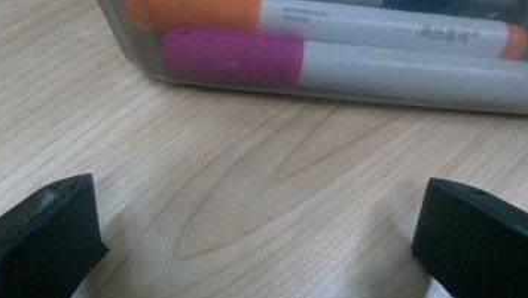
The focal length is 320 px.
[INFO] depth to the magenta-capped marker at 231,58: 4.1 inches
